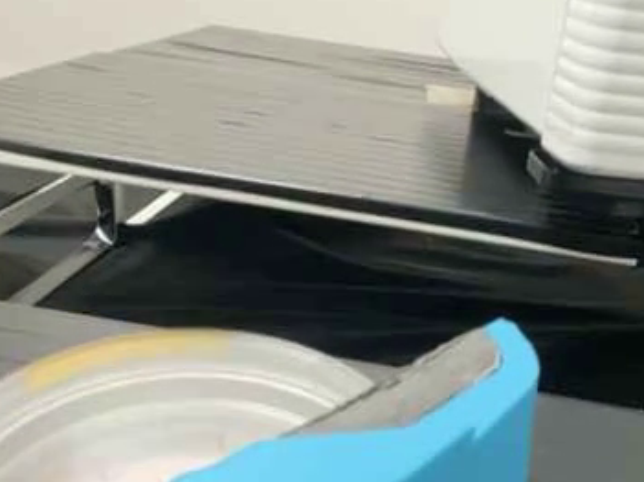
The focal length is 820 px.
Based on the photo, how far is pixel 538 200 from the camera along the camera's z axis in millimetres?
413

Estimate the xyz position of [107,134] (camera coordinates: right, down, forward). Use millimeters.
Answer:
(-112, -56, 446)

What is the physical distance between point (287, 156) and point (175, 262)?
0.304 m

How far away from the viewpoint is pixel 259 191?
39.6cm

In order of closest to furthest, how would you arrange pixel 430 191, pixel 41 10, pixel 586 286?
pixel 430 191
pixel 586 286
pixel 41 10

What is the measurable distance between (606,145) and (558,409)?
0.122 meters

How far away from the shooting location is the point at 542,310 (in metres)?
0.696

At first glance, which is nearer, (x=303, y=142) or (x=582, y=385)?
(x=303, y=142)

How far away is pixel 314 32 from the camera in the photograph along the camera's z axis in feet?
3.566

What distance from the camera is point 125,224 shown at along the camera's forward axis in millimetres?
779

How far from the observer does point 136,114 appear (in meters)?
0.498

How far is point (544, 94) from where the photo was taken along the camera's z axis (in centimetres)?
33.9

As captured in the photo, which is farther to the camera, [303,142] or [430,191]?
[303,142]

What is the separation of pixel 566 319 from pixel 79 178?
0.416m

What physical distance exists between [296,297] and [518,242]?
0.322 metres

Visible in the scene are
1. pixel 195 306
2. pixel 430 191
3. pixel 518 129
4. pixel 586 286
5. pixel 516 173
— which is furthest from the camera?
pixel 586 286

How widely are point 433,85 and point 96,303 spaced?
12.54 inches

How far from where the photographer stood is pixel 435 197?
15.74 inches

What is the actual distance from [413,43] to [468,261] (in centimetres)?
39.3

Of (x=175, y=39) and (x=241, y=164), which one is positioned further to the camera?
(x=175, y=39)

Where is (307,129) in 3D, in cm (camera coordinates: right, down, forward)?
(-0.9, -6.9, 50.9)

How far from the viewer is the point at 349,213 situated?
0.390 metres

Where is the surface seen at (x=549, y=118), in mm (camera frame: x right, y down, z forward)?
(90, -49, 323)
